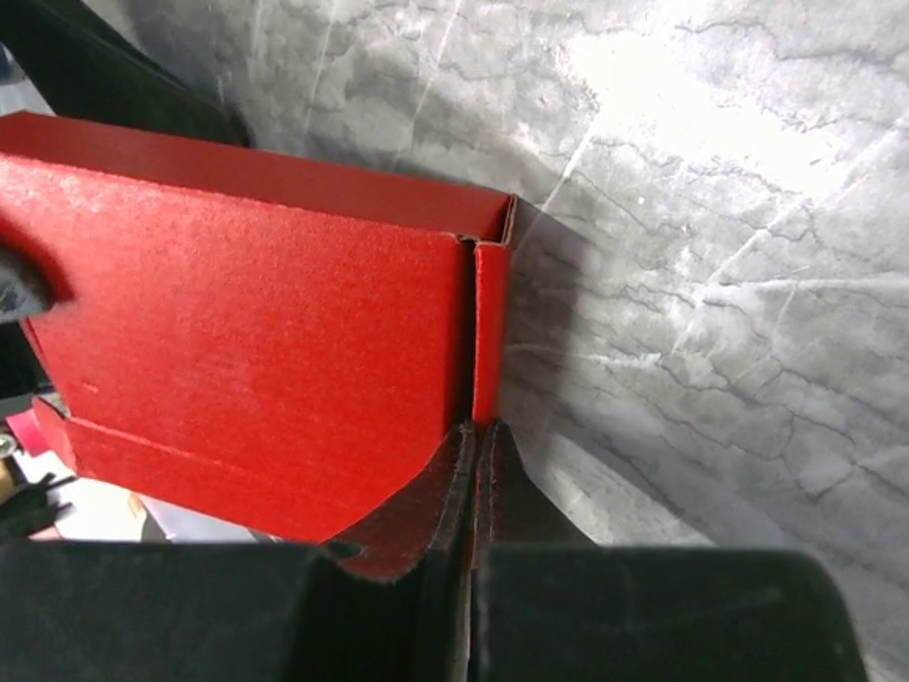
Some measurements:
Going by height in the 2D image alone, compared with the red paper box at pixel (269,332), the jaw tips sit lower.
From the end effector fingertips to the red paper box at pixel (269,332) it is 0.054 metres.
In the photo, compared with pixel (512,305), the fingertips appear lower.
